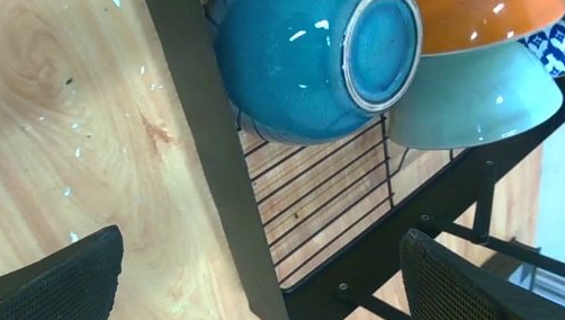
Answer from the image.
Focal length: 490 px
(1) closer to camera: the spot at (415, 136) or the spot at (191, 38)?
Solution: spot at (191, 38)
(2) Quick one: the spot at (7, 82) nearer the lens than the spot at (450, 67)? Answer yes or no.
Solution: yes
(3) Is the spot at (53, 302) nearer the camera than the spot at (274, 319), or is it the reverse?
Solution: spot at (53, 302)
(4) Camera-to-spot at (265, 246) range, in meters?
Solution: 0.261
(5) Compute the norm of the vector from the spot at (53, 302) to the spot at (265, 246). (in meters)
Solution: 0.162
